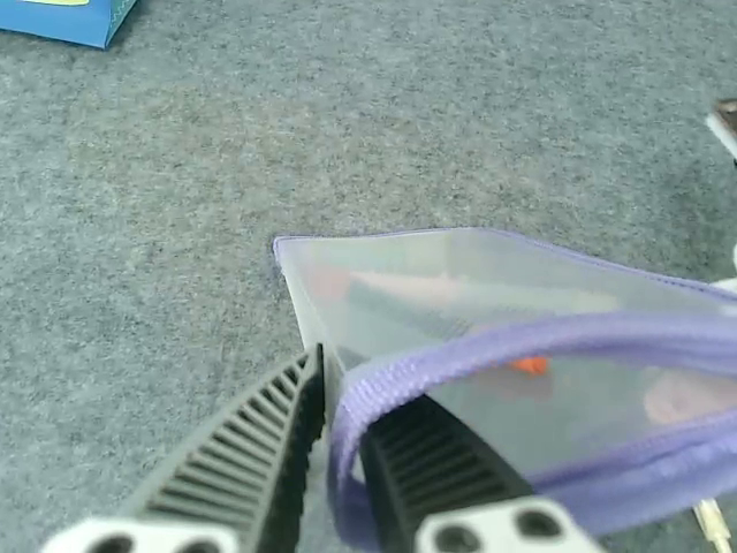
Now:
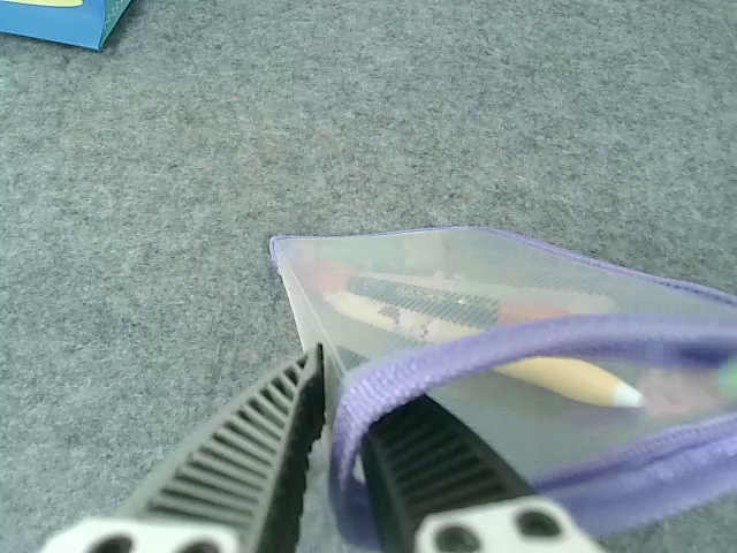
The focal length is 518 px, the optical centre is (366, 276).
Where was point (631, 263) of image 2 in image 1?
[634, 266]
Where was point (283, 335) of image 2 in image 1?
[287, 335]
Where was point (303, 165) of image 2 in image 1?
[307, 165]
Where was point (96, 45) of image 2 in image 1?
[102, 44]
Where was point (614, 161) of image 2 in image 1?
[619, 163]
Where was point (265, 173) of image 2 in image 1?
[269, 172]
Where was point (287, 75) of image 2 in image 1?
[292, 75]
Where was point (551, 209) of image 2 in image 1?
[555, 210]
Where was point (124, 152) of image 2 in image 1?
[129, 151]
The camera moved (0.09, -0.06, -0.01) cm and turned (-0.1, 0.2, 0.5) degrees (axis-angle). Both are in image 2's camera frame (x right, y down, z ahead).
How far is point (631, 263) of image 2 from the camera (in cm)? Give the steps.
Match in image 1: (634, 266)
Lens distortion: small
Corrected for the turn = (634, 266) rotated by (0.1, -0.2, -0.5) degrees = (632, 263)
Shift in x = 632 - 631 = 1 px, too small to triangulate
Depth by eye ≈ 30.4 cm
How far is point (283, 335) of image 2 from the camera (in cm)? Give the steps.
Match in image 1: (287, 335)
Lens distortion: small
Corrected for the turn = (287, 335) rotated by (0.1, -0.2, -0.5) degrees = (286, 335)
Shift in x = 286 - 283 = 3 px, too small to triangulate
Depth by eye ≈ 28.0 cm
